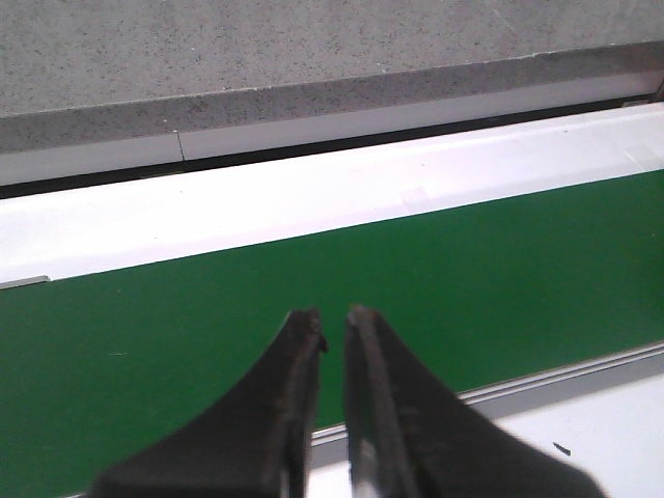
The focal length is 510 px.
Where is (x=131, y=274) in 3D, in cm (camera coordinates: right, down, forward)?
(-14.5, 3.5, 36.8)

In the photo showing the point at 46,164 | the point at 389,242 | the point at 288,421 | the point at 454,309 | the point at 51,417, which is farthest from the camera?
the point at 46,164

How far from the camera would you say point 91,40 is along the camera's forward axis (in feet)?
1.695

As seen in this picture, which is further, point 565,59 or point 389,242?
point 565,59

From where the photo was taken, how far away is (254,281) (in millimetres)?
367

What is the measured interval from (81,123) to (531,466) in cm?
48.2

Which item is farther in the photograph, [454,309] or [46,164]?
[46,164]

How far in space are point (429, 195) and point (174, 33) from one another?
1.030ft

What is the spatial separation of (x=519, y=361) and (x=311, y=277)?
0.493 feet

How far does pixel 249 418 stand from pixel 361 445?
3.3cm

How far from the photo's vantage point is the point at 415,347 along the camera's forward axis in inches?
13.24

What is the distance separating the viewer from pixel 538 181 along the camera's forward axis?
1.794 ft

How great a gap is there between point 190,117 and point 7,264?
0.205 m

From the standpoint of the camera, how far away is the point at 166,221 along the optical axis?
488mm

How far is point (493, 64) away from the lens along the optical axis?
0.526 meters

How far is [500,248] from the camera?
1.289ft

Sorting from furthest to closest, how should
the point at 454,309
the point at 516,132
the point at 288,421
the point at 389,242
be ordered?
the point at 516,132, the point at 389,242, the point at 454,309, the point at 288,421

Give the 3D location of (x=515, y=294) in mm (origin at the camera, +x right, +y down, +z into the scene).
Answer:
(130, 49, 365)

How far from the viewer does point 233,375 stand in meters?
0.320

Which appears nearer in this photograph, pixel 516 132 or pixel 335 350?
pixel 335 350

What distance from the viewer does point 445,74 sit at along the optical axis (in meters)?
0.520

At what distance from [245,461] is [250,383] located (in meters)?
0.023

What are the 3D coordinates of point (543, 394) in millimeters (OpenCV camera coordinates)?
(159, 128, 389)
